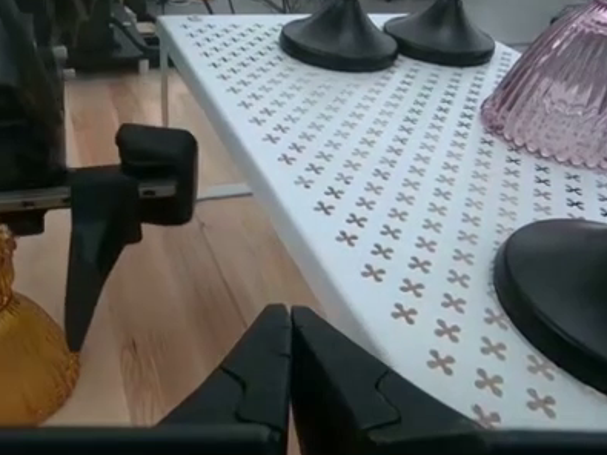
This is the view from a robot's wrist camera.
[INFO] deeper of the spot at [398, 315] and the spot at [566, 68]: spot at [566, 68]
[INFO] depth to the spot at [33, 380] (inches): 8.9
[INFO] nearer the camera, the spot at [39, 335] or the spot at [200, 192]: spot at [39, 335]
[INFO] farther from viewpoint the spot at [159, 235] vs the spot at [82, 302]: spot at [159, 235]
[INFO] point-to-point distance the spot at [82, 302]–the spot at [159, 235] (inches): 5.6
